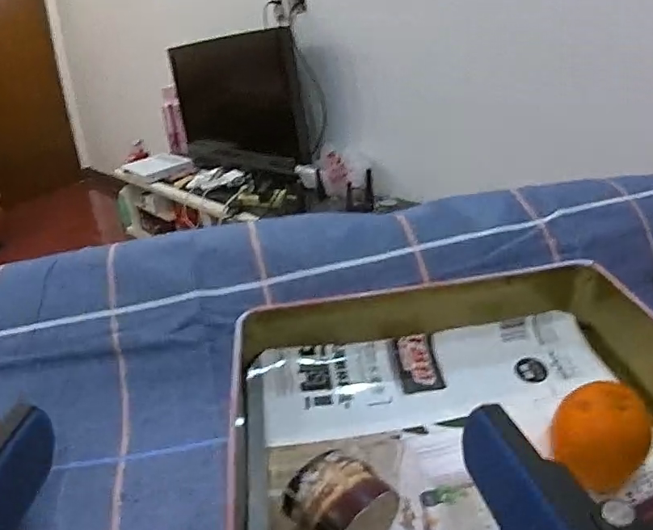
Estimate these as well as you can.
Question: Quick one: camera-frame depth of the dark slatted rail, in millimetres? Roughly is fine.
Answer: can't see any dark slatted rail

